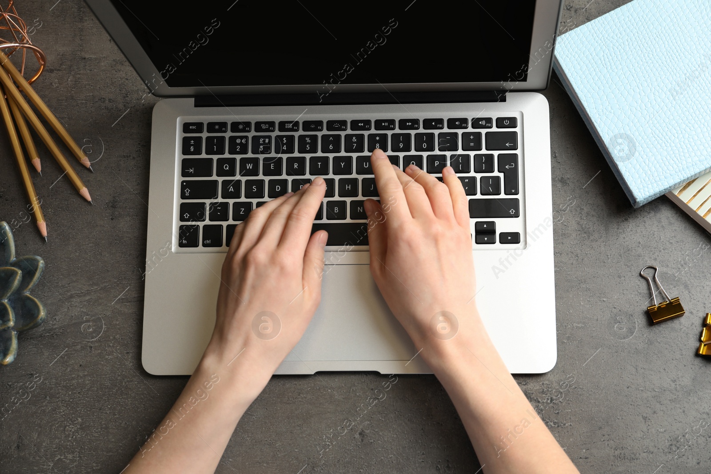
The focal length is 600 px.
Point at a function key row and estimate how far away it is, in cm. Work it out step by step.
Location: (353, 125)
Edges: (183, 128), (515, 122)
Span in the image = sqrt((515 - 183)**2 + (128 - 122)**2) = 332 px
Physical span ~ 27.0 cm
Distance = focal length * physical span / span in the image = 600 * 27.0 / 332 = 48.8 cm
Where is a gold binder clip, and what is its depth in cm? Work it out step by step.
Location: (663, 306)
Edges: (645, 266), (670, 318)
Span in the image = sqrt((670 - 645)**2 + (318 - 266)**2) = 58 px
Physical span ~ 4.5 cm
Distance = focal length * physical span / span in the image = 600 * 4.5 / 58 = 46.6 cm
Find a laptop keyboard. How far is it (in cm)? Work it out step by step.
Location: (346, 171)
Edges: (178, 177), (520, 165)
Span in the image = sqrt((520 - 178)**2 + (177 - 165)**2) = 342 px
Physical span ~ 27.5 cm
Distance = focal length * physical span / span in the image = 600 * 27.5 / 342 = 48.2 cm
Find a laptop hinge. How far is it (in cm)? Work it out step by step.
Location: (353, 99)
Edges: (195, 101), (504, 97)
Span in the image = sqrt((504 - 195)**2 + (101 - 97)**2) = 309 px
Physical span ~ 25.3 cm
Distance = focal length * physical span / span in the image = 600 * 25.3 / 309 = 49.1 cm
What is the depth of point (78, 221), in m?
0.515
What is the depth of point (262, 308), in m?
0.463
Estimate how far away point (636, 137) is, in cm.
47.5
